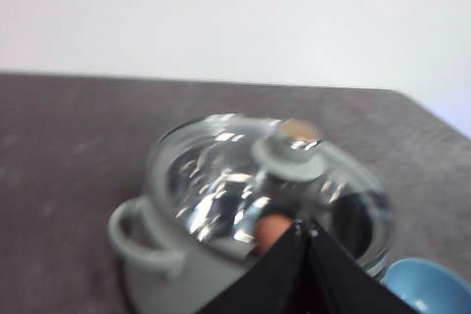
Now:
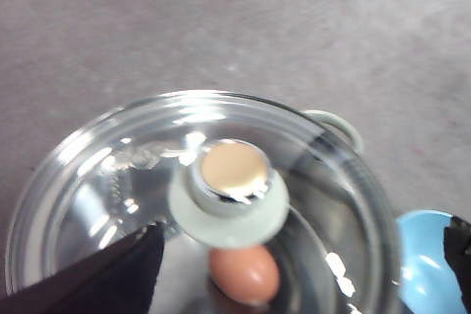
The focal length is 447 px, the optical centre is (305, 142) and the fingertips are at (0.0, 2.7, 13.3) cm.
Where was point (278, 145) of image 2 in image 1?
[330, 175]
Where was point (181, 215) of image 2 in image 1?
[260, 154]
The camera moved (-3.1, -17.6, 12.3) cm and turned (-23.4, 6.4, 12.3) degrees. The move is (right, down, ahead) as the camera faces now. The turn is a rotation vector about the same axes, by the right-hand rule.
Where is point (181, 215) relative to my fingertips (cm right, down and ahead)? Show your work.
Same point in image 1: (260, 154)
Lens distortion: small
Without the rotation = (260, 154) rotated by (23.4, -6.4, -12.3) degrees = (186, -21)
Parallax in y = -21 - 215 = -236 px
Pixels from centre = -21 - 142 = -163 px
Depth = (focal length * move down - pixels from centre * move ahead) / parallax = (447 * (-17.6) - (-163) * 12.3) / (-236) = (-7867.2 - (-2004.9)) / (-236) = -5862.3 / (-236) = 24.8 cm
Right of the camera = (x - centre x) * depth / focal length = (181 - 305) * 24.8 / 447 = -6.9 cm
Down from the camera = (y - centre y) * depth / focal length = (215 - 142) * 24.8 / 447 = 4.1 cm
Offset = (right, down, depth) - fingertips = (-6.9, 4.1, 24.8) - (0.0, 2.7, 13.3) = (-6.9, 1.4, 11.5) cm
If I closed now, would that point be between the fingertips? no
